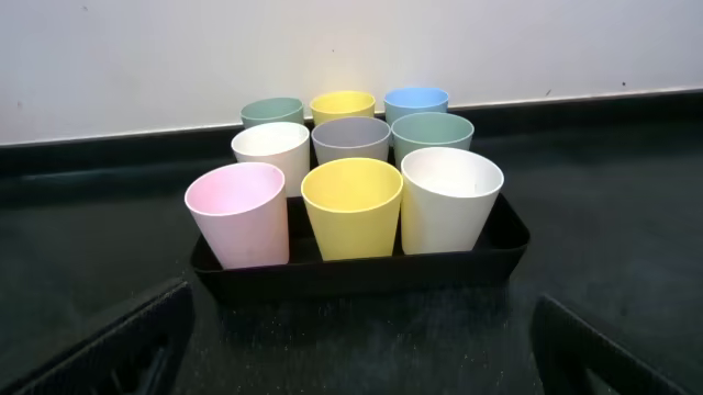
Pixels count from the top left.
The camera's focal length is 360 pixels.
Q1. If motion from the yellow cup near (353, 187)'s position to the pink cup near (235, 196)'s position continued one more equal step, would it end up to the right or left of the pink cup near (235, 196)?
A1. Left.

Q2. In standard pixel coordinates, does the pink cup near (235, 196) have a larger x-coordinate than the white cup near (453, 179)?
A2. No.

